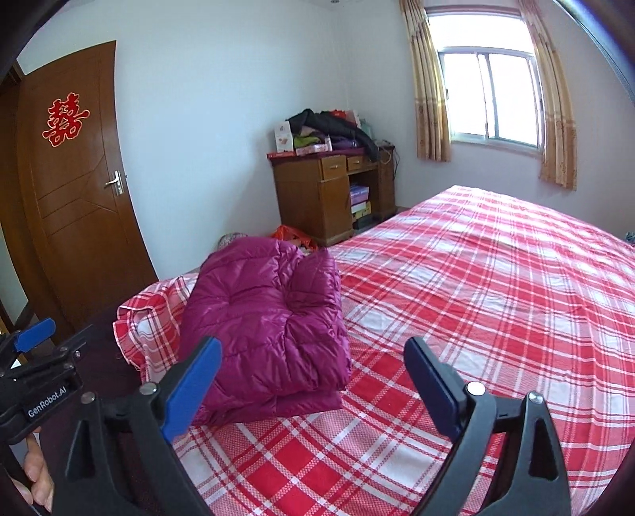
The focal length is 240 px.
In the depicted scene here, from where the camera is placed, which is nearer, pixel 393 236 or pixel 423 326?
pixel 423 326

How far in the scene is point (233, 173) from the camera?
174.7 cm

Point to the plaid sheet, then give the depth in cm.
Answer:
(476, 286), 41.0 cm

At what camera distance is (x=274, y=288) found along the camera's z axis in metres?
0.333

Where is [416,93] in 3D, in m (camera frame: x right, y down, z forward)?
(0.993, -1.651, 1.652)

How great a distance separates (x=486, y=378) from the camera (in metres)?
0.236

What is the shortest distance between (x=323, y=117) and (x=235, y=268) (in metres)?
1.964

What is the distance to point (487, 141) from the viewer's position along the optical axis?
4.933 ft

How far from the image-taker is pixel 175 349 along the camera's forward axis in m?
0.335

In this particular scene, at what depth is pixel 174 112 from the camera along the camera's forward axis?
1253mm

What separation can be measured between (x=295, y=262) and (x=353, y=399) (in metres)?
0.215

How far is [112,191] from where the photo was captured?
1048mm

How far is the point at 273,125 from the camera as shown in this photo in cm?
182.0

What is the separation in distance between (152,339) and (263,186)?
182.2 cm

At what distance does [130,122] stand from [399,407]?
1.927m

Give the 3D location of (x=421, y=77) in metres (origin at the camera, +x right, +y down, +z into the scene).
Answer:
(1.029, -1.781, 1.533)

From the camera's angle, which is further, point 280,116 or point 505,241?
point 280,116

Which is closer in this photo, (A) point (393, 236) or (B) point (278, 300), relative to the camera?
(B) point (278, 300)
